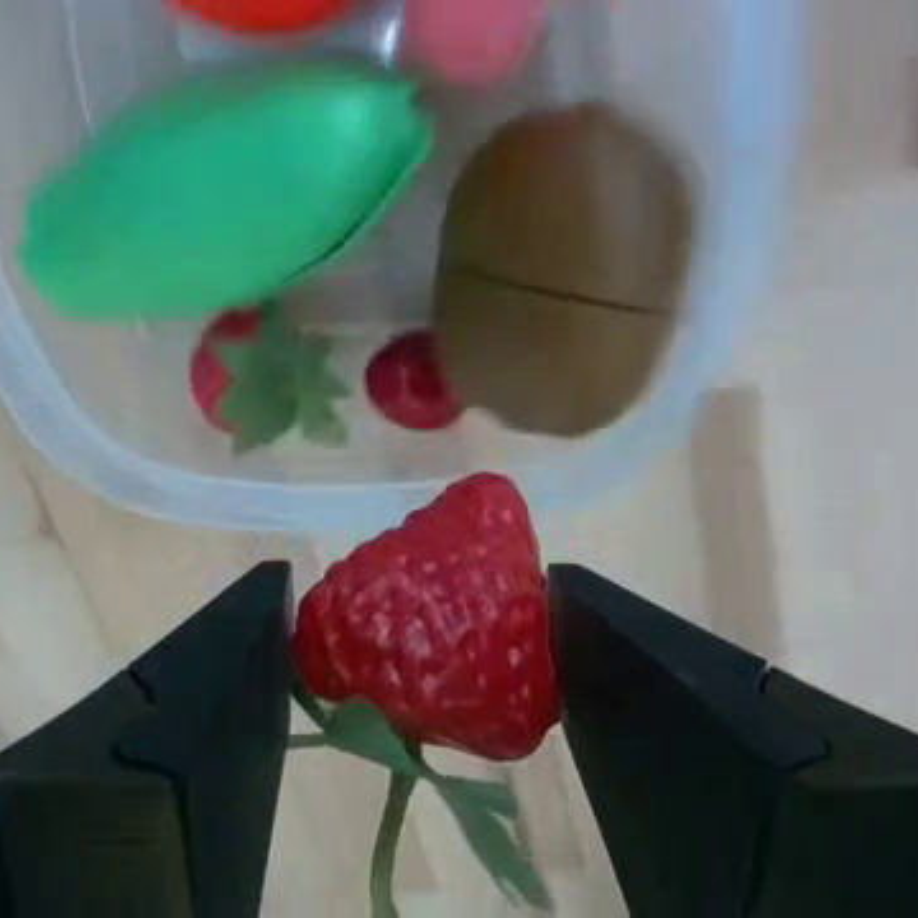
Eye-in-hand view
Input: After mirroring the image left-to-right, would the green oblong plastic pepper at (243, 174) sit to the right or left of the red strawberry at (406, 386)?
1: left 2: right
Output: 2
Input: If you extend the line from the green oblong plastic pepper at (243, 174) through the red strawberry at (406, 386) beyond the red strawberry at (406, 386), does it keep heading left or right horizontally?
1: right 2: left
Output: 1
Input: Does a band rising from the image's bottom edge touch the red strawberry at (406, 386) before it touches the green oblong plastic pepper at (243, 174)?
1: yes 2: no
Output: 1
